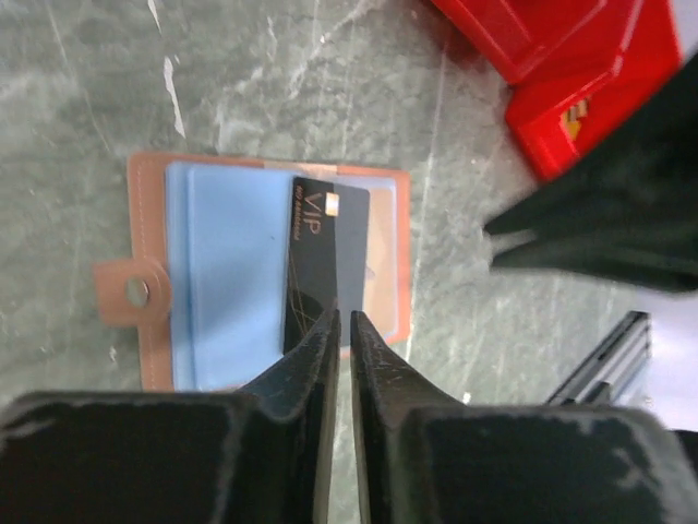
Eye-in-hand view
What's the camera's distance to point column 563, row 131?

About 31.1cm

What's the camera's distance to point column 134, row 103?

About 16.4cm

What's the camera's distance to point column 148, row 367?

About 17.5cm

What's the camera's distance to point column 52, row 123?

About 14.8cm

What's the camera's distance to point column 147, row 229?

About 17.0cm

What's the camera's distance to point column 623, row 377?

About 58.8cm

